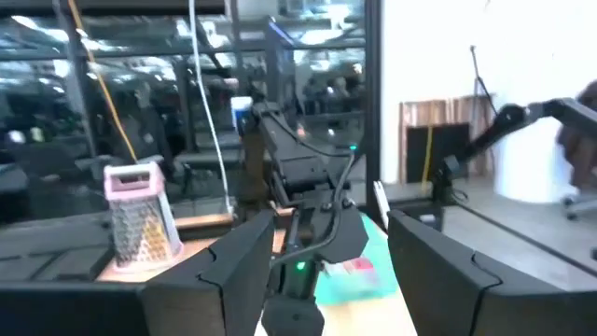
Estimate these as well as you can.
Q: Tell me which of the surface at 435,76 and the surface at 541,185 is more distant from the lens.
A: The surface at 435,76.
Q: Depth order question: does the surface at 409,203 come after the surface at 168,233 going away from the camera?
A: Yes.
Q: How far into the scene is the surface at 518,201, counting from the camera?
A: 2.99 meters.
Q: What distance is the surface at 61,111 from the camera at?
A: 3.02 meters.
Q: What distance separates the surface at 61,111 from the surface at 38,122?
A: 0.25 meters.
